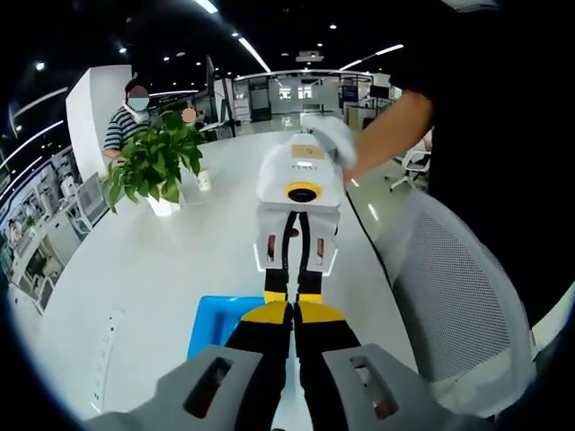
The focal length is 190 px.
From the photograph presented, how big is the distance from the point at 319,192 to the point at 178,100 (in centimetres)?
624.2

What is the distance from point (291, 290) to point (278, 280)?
175mm

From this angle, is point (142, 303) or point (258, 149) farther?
point (258, 149)

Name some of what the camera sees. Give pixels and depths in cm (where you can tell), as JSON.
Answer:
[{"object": "plant", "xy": [152, 162], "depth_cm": 40.4}, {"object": "mesh chair", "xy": [459, 287]}]

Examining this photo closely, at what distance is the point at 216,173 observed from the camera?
2.769ft

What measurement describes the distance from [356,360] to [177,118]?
2.215 ft

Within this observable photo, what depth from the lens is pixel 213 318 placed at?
271mm

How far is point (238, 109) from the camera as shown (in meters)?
5.210

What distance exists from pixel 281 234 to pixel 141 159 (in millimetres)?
517

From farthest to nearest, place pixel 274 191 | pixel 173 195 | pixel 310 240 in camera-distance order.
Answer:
pixel 173 195
pixel 310 240
pixel 274 191

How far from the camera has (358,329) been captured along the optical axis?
251mm

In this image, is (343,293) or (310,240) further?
(343,293)

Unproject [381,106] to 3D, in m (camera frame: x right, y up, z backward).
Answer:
(2.500, 3.054, -4.199)

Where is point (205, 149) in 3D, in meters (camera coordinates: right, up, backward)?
(-0.694, 0.540, -1.355)

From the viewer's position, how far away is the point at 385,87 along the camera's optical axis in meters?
3.699

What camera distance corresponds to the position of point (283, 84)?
487.7cm

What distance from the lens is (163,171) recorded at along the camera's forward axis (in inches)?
15.50

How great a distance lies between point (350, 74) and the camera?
4.558 metres
